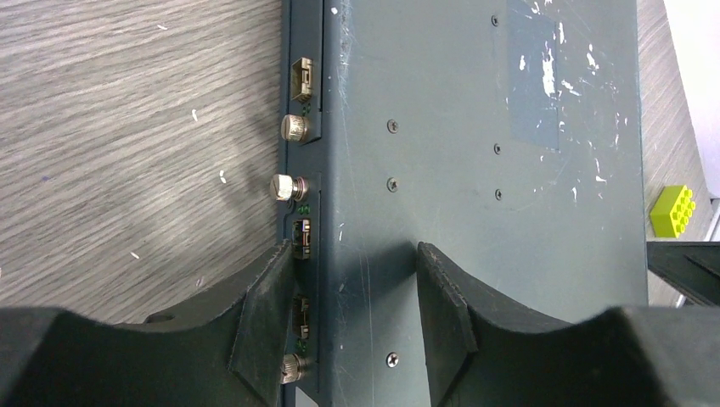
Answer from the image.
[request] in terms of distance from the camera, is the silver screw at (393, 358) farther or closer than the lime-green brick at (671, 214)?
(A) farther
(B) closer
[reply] B
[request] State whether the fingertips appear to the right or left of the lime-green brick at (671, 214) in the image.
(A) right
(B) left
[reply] B
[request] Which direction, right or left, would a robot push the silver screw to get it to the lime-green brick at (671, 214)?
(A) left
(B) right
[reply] B
